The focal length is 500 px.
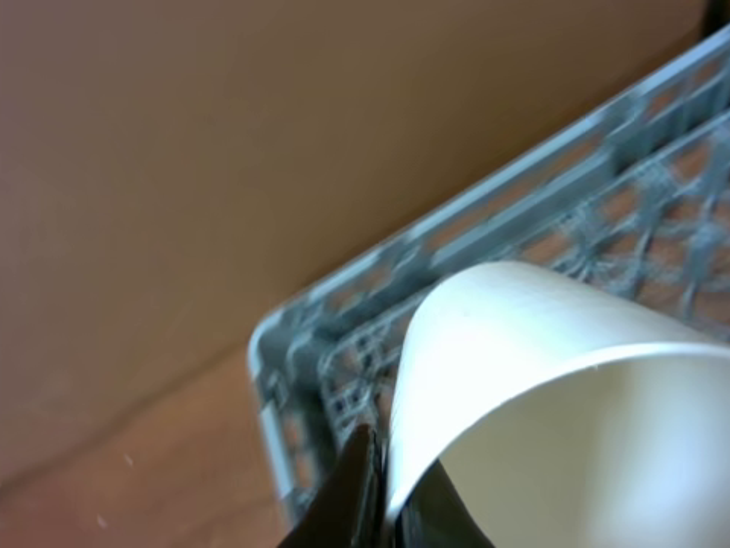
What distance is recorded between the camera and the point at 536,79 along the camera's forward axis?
38.4 cm

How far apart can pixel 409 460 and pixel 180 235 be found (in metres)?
0.36

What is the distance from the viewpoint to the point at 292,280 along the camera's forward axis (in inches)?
19.42

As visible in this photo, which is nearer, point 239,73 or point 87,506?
point 239,73

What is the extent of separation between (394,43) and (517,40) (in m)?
0.10

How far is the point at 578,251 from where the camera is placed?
40.1 cm

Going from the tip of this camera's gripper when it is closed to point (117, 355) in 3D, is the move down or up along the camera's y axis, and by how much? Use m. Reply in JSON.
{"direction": "down", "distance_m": 0.045}

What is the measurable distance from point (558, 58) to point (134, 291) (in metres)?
0.40

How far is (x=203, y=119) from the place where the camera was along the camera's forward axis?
1.075ft

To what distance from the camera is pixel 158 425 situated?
57.7cm

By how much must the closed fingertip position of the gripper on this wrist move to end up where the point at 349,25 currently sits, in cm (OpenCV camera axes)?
(-1.4, -19.0, 21.3)

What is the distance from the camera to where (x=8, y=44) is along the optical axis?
0.854ft

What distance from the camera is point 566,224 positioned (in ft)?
1.35

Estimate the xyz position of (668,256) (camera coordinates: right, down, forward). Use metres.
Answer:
(0.234, -0.013, 0.368)

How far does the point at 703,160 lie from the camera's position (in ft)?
1.23

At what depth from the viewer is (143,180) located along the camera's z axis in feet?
1.15

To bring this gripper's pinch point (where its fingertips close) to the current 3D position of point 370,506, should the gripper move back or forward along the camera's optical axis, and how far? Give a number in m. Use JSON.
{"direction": "back", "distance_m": 0.027}

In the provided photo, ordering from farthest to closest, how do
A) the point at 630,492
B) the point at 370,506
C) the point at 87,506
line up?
the point at 87,506, the point at 630,492, the point at 370,506

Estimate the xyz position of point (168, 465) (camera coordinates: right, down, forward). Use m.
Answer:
(-0.215, 0.209, 0.549)

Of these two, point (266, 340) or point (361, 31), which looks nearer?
point (361, 31)

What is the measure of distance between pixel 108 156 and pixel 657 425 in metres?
0.34

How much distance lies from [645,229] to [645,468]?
30.5 centimetres

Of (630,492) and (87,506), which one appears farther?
(87,506)

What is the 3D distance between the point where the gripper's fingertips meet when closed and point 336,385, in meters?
0.38

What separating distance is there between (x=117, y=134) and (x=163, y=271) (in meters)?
0.14

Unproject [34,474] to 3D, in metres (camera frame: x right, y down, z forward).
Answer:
(-0.410, 0.249, 0.627)

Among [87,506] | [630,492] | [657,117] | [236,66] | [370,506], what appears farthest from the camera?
[87,506]
